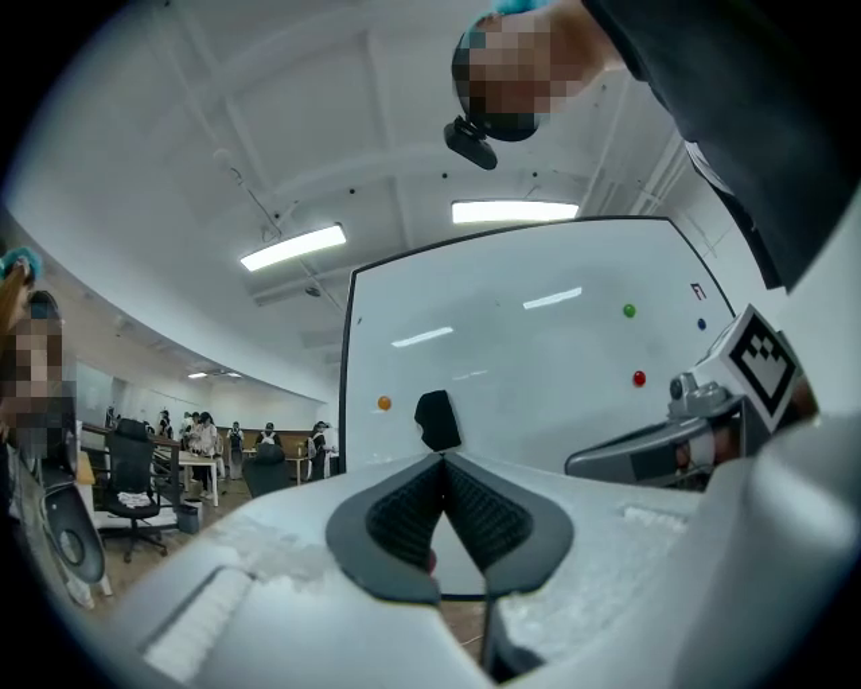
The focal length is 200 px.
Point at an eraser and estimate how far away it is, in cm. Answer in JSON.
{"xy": [435, 420], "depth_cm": 35.7}
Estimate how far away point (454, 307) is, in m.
0.473
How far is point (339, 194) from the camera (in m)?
1.818
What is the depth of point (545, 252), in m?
0.464
